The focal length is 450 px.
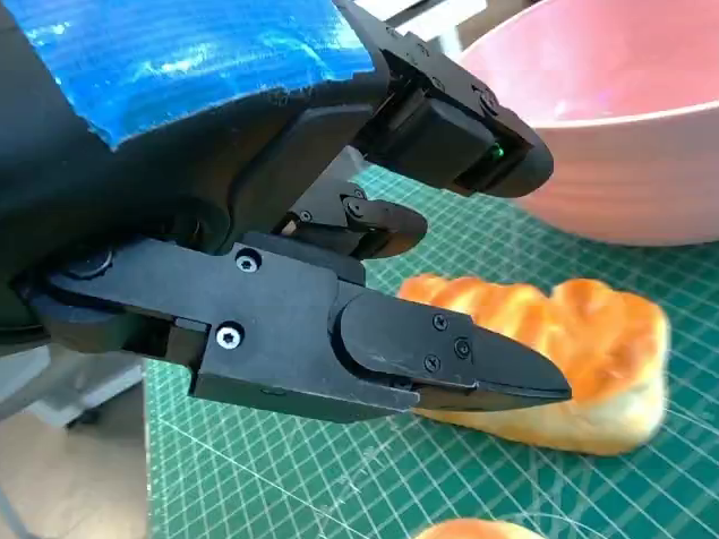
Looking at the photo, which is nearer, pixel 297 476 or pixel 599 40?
pixel 297 476

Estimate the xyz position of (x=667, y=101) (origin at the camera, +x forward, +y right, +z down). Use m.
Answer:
(0.269, 0.187, -0.102)

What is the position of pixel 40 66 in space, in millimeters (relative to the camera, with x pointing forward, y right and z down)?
(50, -36, -23)

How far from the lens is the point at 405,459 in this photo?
0.609 feet

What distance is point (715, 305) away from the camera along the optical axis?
6.97 inches

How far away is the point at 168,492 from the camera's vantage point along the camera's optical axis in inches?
8.93

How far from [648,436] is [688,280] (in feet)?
0.28

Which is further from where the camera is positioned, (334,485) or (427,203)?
(427,203)

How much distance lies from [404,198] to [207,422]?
0.21 meters

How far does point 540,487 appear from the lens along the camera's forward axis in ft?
0.51

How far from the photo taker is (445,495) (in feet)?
0.55

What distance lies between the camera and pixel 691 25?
25.8 cm

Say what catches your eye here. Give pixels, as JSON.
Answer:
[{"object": "long bread", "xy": [574, 361]}, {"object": "bowl", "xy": [619, 144]}]

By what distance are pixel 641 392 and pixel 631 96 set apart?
22.3cm

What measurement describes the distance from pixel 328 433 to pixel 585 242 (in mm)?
164

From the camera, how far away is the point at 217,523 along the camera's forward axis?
200 mm

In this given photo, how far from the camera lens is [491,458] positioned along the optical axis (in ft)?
0.56

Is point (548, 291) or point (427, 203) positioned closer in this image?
point (548, 291)
